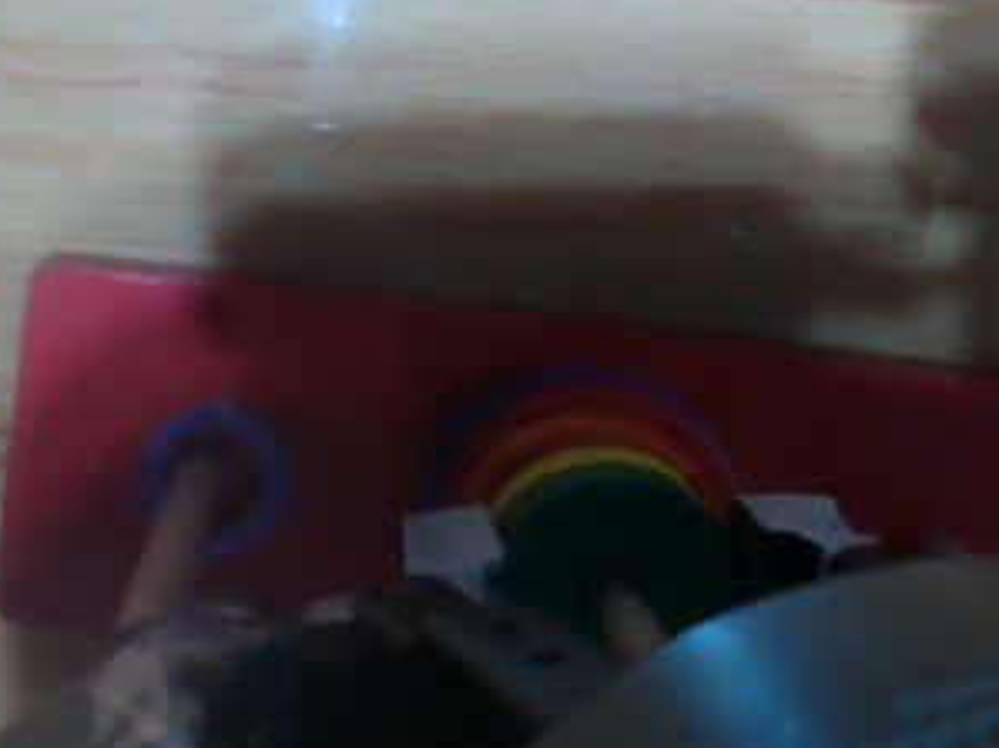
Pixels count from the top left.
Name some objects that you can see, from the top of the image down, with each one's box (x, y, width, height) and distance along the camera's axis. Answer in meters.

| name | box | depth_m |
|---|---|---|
| purple ring | [419, 366, 322, 144] | 0.239 |
| red ring | [446, 382, 292, 135] | 0.219 |
| purple ring | [137, 403, 155, 154] | 0.243 |

